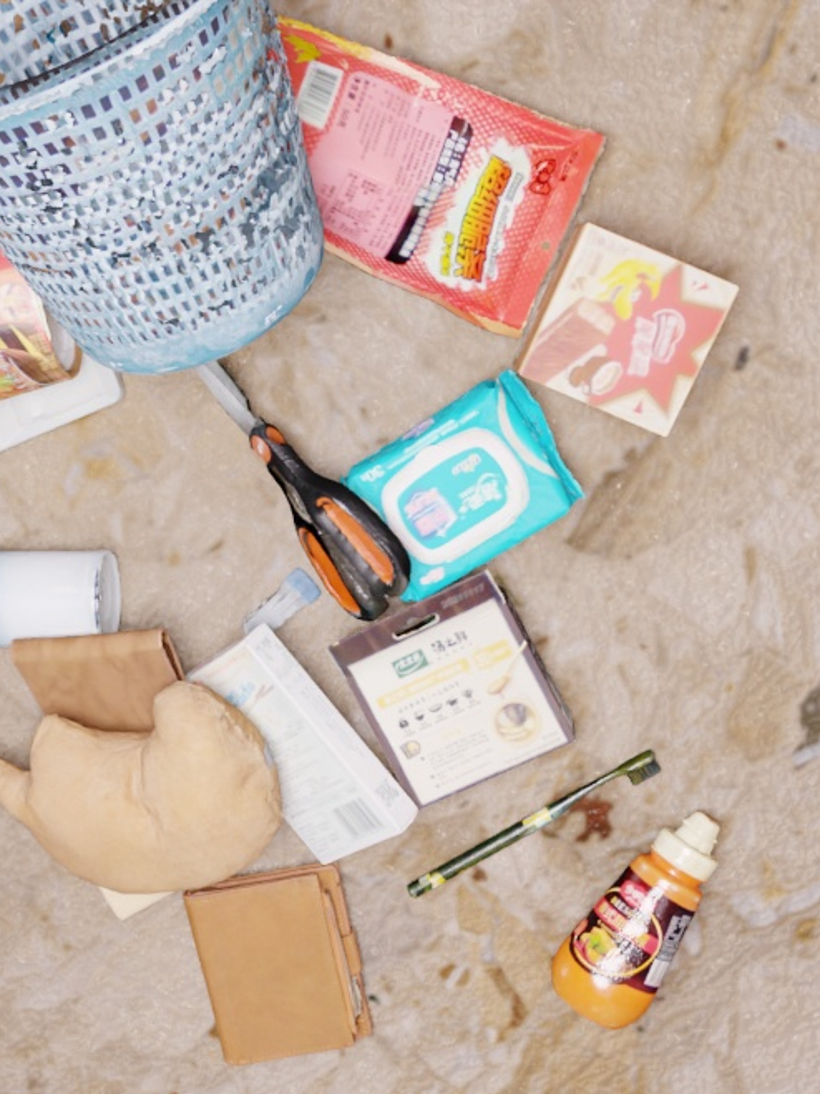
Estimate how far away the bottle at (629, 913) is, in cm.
97.5
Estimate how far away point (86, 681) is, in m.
0.961
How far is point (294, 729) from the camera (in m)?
0.959
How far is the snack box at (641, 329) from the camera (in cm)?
88.6
